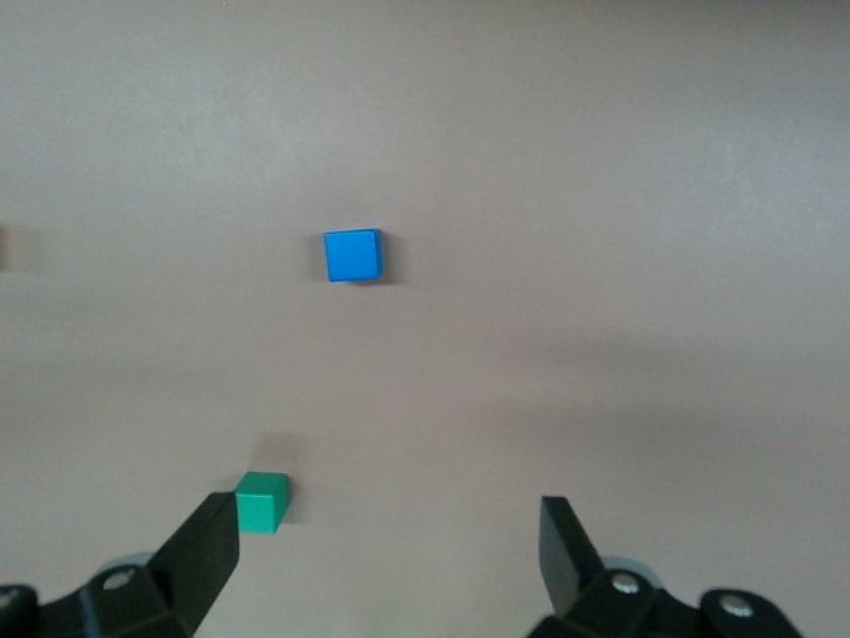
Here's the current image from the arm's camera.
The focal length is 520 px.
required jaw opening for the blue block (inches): 2.2
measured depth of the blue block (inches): 20.0
